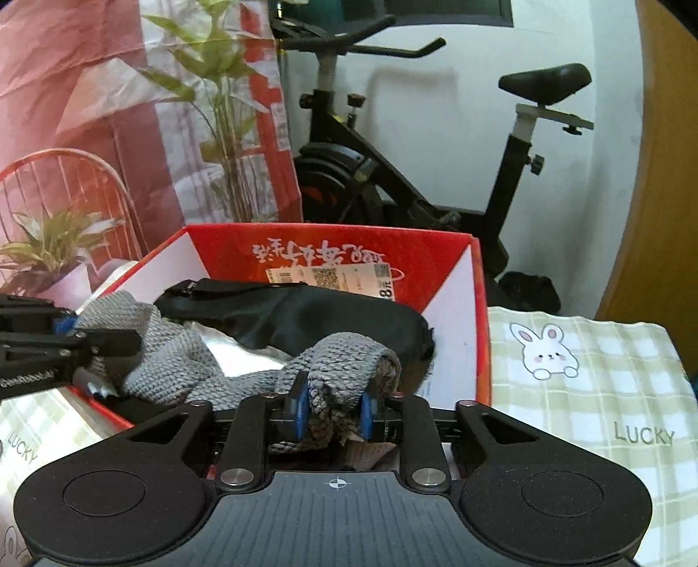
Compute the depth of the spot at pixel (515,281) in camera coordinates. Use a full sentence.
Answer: In this image, the depth of the spot at pixel (515,281) is roughly 104.8 cm.
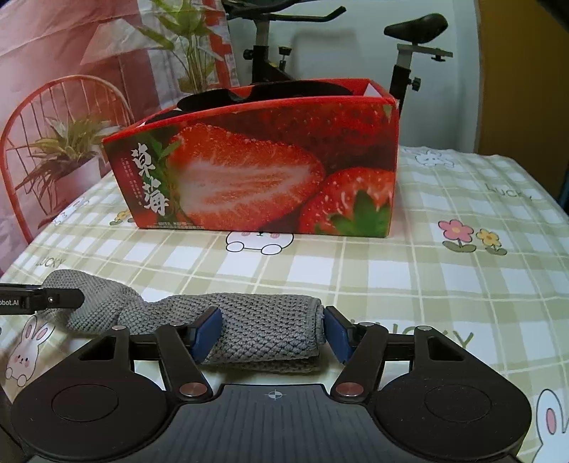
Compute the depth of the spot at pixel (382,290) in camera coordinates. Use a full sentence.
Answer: In this image, the depth of the spot at pixel (382,290) is roughly 19.2 cm.
